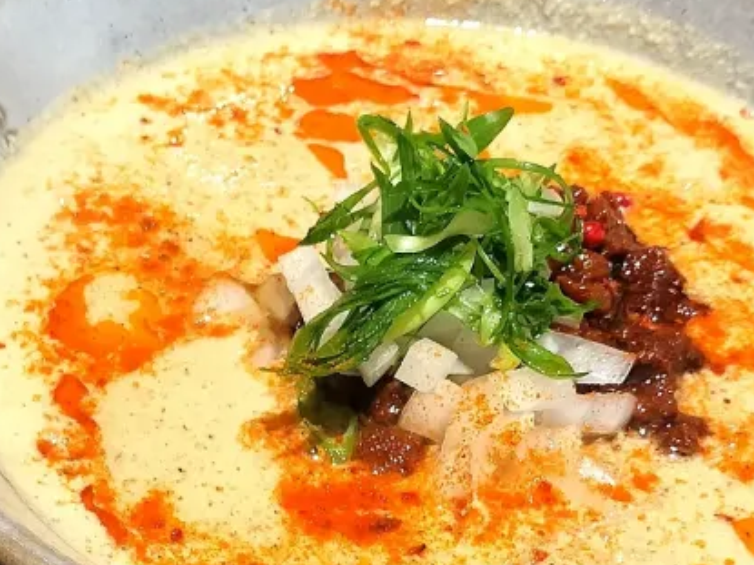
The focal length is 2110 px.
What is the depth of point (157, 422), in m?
0.39
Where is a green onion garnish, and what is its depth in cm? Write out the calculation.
Pixel: (444, 247)
Edge pixels: (287, 347), (569, 189)
Size in pixels = sqrt((569 - 287)^2 + (347 - 189)^2) = 323 px
True size: about 5.9 cm
Depth = focal length * true size / size in pixels = 2110 * 5.9 / 323 = 38.5 cm
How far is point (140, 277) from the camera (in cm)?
42.0
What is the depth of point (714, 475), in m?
0.39
